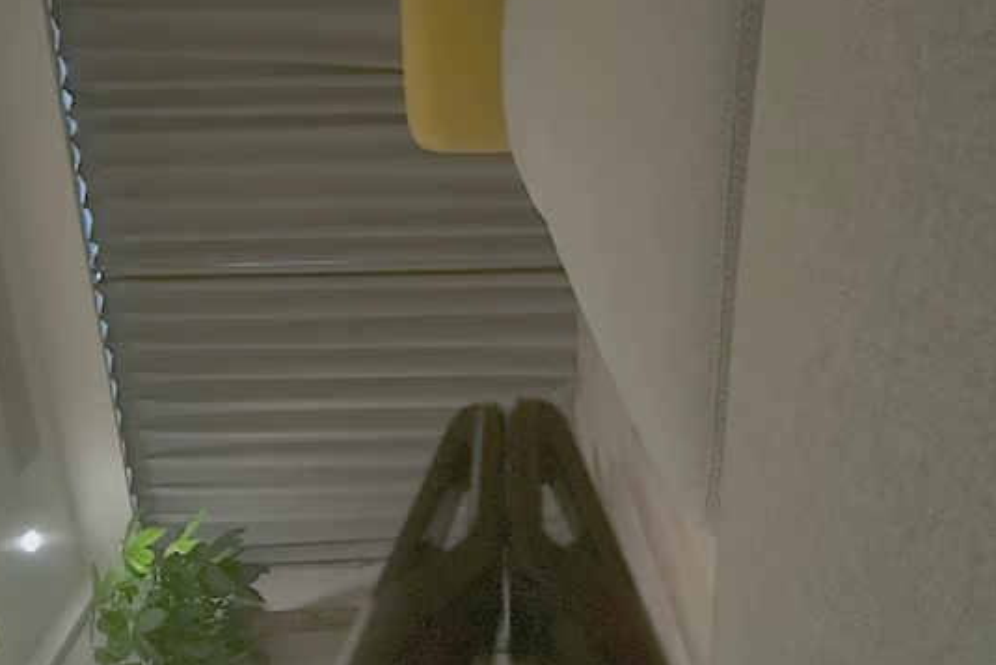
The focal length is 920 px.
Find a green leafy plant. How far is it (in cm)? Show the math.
Pixel: (177, 602)
Endpoints: (90, 634), (252, 628)
Apparent size = sqrt((252 - 90)**2 + (634 - 628)**2) = 162 px
True size ~ 62.7 cm
Depth = focal length * true size / apparent size = 920 * 62.7 / 162 = 356.1 cm
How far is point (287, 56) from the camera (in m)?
3.57
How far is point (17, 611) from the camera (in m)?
3.57
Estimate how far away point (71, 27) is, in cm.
351.8
